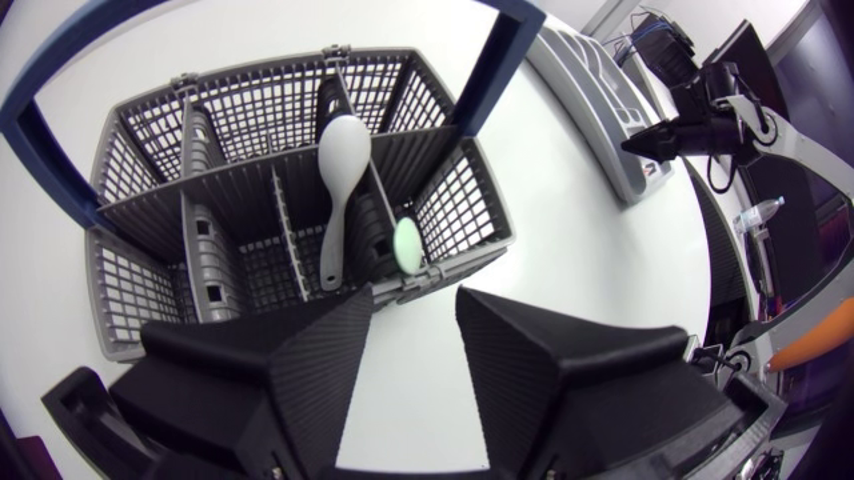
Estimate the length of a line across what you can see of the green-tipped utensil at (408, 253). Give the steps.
Physical size: about 2.3 cm
Edges: (408, 218), (408, 274)
Size in the image = 274 - 218 = 56 px
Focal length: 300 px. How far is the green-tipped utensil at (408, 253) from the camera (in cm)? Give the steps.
Depth = focal length * physical size / size in the image = 300 * 2.3 / 56 = 12.3 cm
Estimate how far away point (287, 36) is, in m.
0.32
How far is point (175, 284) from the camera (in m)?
0.18
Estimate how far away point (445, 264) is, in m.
0.13
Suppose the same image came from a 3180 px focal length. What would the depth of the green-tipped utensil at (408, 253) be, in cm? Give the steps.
Depth = focal length * physical size / size in the image = 3180 * 2.3 / 56 = 130.6 cm
